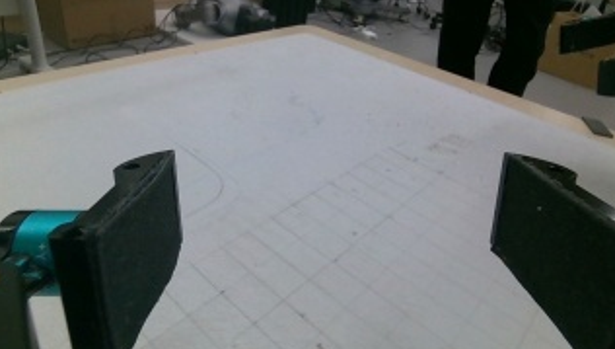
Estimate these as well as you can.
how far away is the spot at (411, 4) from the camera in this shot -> around 3.653 meters
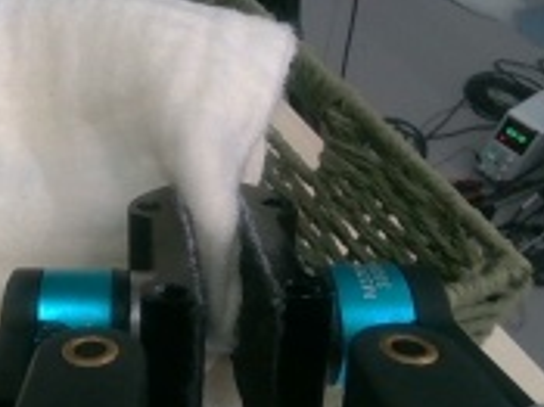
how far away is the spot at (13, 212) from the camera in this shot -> around 0.122 meters
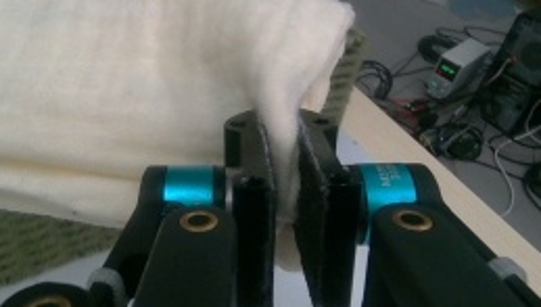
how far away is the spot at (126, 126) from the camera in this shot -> around 0.119 meters
